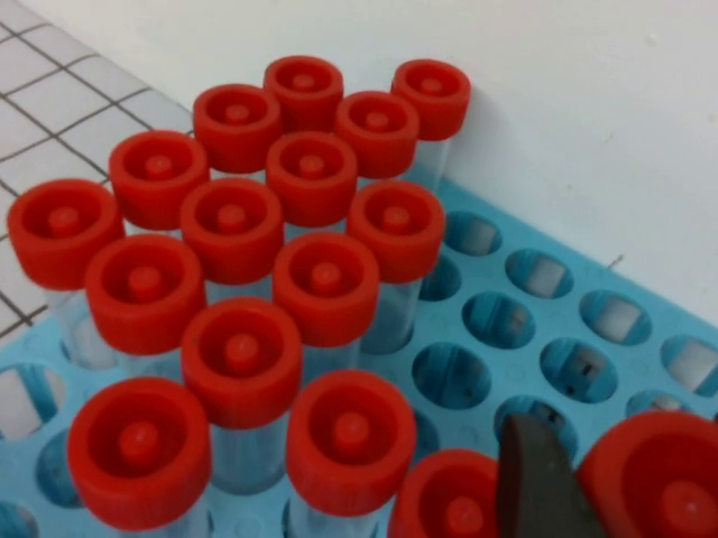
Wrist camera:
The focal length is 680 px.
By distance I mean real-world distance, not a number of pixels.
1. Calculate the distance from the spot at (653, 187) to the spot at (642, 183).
roughly 3 millimetres
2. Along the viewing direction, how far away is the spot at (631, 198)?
roughly 211 millimetres
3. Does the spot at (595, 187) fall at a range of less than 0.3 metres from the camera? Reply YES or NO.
YES
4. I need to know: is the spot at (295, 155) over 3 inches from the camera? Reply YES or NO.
YES
